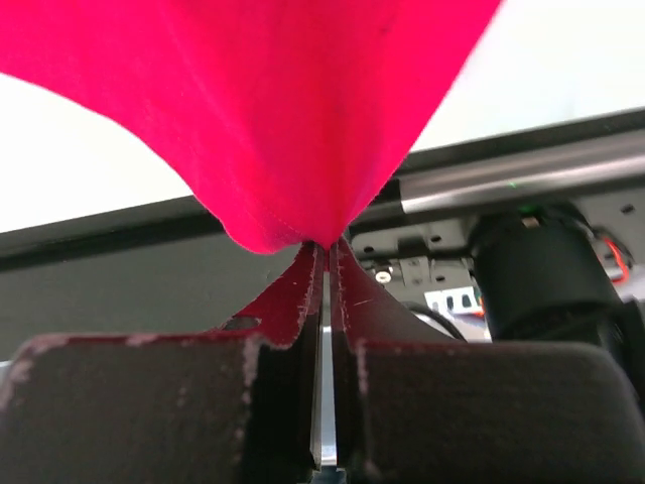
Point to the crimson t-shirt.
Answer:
(272, 111)

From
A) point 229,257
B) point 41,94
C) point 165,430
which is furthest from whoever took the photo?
point 229,257

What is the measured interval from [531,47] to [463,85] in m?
0.035

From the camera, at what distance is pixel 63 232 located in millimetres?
244

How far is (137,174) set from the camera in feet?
0.703

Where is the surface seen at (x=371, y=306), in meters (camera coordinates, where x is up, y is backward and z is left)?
(-0.011, -0.077, -0.012)

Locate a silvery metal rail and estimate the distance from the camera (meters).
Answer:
(524, 179), 0.210 meters

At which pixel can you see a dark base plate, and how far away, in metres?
(101, 270), 0.263 metres

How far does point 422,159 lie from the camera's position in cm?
20.9

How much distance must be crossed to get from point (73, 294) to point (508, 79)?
328mm

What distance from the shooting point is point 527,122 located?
7.38 inches

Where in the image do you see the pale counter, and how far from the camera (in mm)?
(569,65), 169 mm

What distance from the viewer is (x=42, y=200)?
226 mm

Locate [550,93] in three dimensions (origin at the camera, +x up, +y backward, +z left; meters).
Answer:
(0.084, -0.178, -0.122)

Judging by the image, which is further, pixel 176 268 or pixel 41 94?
pixel 176 268

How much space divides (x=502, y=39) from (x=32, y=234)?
1.007 ft

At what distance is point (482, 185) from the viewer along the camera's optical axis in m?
0.212

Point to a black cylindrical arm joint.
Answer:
(534,274)

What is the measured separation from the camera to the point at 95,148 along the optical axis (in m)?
0.203

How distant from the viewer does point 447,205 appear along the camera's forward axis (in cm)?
22.2

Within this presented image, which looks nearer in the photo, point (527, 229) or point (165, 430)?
point (165, 430)

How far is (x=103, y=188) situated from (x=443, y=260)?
0.227m
